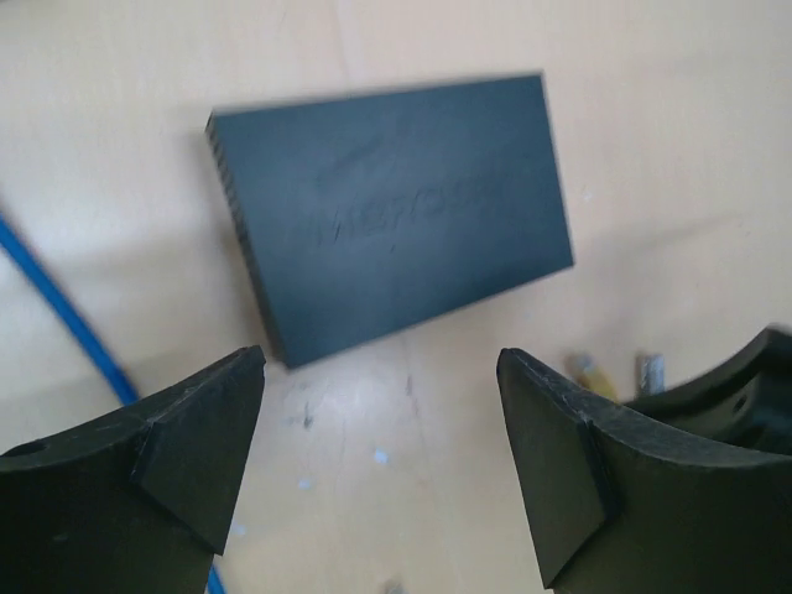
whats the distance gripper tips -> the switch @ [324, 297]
I estimate 54 millimeters.
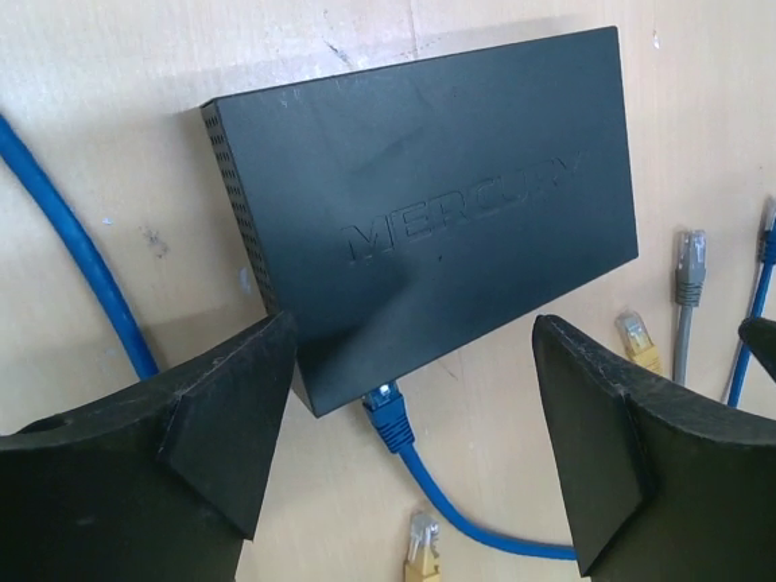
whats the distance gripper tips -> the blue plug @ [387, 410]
I estimate 53 millimeters.
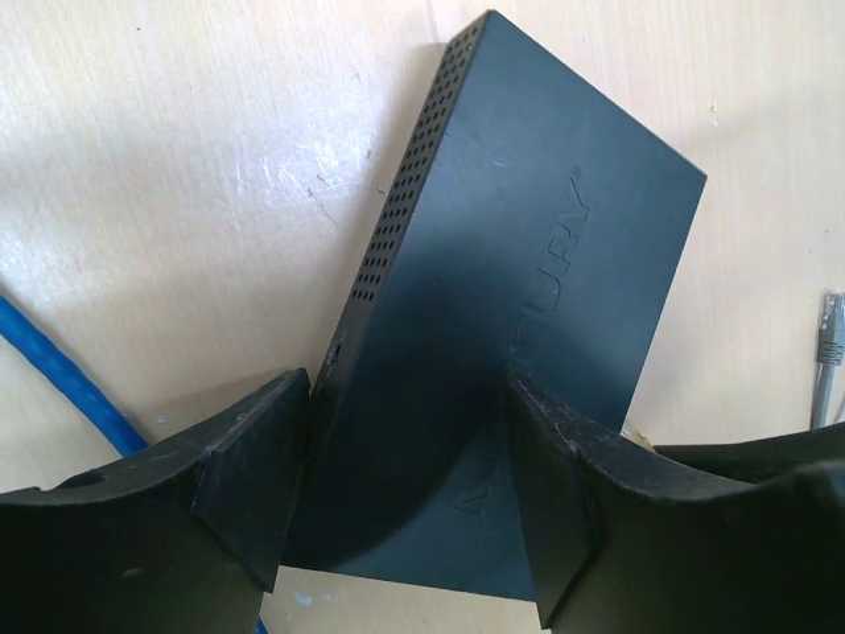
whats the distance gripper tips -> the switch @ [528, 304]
I estimate 42 millimeters.
